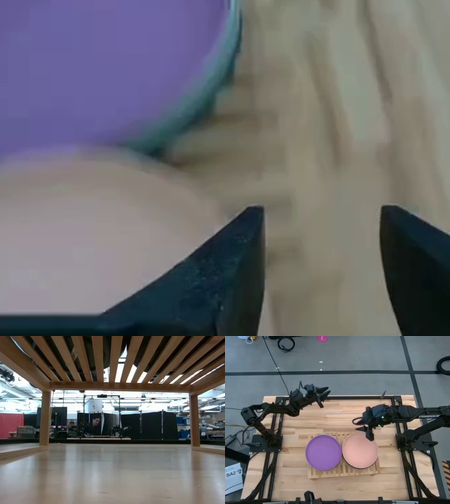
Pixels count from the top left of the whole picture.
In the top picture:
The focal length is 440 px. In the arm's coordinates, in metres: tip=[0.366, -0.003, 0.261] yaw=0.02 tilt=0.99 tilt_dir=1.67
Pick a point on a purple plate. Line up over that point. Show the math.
Purple plate: pixel (53, 30)
Going straight down, the gripper lands at: (337, 325)
Gap right in the picture ~ -0.165 m
Gap up in the picture ~ 0.169 m
Picture right, in the arm's axes = (cos(yaw), sin(yaw)) = (cos(0.02), sin(0.02)) = (1.000, 0.020)
Picture up, in the arm's axes = (-sin(yaw), cos(yaw)) = (-0.020, 1.000)
Move = gap right * picture right + gap up * picture up = -0.165 * (1.000, 0.020) + 0.169 * (-0.020, 1.000) = (-0.168, 0.166) m
Goal = tip + move = (0.366, -0.003) + (-0.168, 0.166) = (0.198, 0.163) m
Length of the move = sqrt((-0.168)**2 + 0.166**2) = 0.236 m
Lined up already (within 0.02 m)? 0.236 >= 0.02, so no
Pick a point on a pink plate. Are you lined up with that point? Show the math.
Pink plate: pixel (34, 233)
Going straight down, the gripper lands at: (337, 325)
Gap right in the picture ~ -0.134 m
Gap up in the picture ~ 0.036 m
Picture right, in the arm's axes = (cos(yaw), sin(yaw)) = (cos(0.02), sin(0.02)) = (1.000, 0.020)
Picture up, in the arm's axes = (-sin(yaw), cos(yaw)) = (-0.020, 1.000)
Move = gap right * picture right + gap up * picture up = -0.134 * (1.000, 0.020) + 0.036 * (-0.020, 1.000) = (-0.135, 0.033) m
Goal = tip + move = (0.366, -0.003) + (-0.135, 0.033) = (0.231, 0.030) m
Length of the move = sqrt((-0.135)**2 + 0.033**2) = 0.139 m
Lined up (within 0.02 m)? 0.139 >= 0.02, so no
